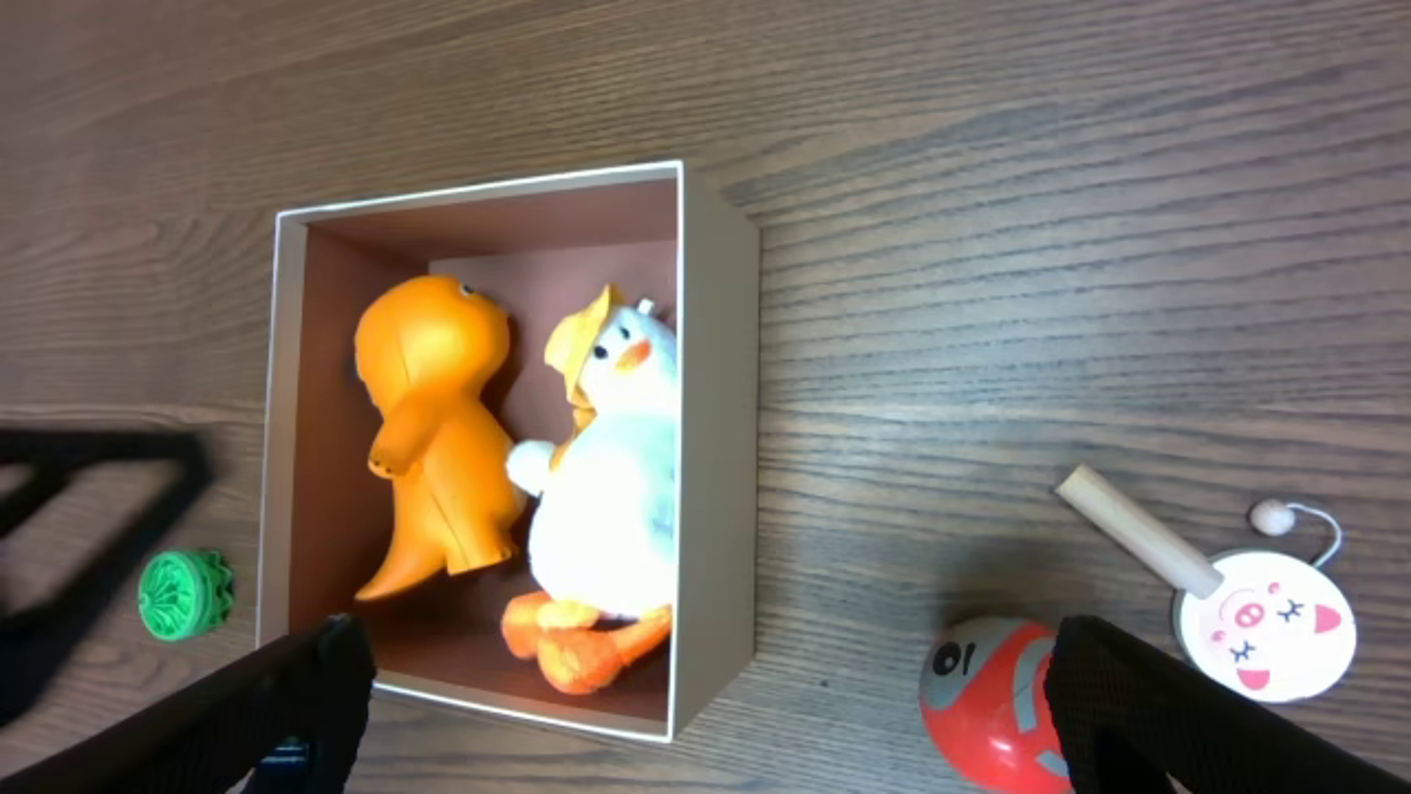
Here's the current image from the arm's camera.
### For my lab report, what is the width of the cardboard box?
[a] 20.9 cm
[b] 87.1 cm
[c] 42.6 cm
a

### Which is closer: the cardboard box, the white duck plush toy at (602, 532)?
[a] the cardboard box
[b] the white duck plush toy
b

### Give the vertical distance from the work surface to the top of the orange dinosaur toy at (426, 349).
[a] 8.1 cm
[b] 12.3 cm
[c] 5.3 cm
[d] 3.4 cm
a

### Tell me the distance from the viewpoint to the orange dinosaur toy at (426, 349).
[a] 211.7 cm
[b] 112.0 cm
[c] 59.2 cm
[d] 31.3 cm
d

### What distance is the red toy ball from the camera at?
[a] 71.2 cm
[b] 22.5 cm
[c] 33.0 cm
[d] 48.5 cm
b

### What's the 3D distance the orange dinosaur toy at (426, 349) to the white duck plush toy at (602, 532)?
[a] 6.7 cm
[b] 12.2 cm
b

